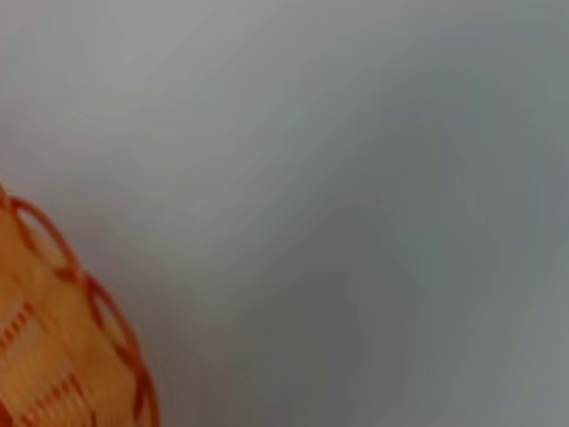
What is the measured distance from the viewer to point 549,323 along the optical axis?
0.330 m

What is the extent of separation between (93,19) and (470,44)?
130mm

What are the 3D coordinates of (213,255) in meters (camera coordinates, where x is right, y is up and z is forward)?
(-0.023, -0.014, 0.341)

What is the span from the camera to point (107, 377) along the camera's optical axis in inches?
13.16

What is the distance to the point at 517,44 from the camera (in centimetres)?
34.8

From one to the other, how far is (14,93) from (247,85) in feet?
0.275

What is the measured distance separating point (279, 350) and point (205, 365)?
25mm

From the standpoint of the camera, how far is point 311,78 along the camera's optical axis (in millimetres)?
352

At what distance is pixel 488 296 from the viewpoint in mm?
332

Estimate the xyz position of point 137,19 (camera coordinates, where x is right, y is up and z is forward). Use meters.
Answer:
(-0.052, 0.068, 0.369)

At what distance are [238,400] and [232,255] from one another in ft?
0.154

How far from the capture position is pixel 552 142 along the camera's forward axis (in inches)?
13.41

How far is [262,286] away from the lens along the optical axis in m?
0.338

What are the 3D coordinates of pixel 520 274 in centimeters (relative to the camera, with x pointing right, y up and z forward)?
(7.3, -1.9, 33.3)

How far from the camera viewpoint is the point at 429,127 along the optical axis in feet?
1.126

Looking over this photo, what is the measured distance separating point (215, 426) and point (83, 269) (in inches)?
2.75

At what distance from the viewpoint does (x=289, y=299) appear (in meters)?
0.336

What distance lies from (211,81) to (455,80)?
0.261 feet
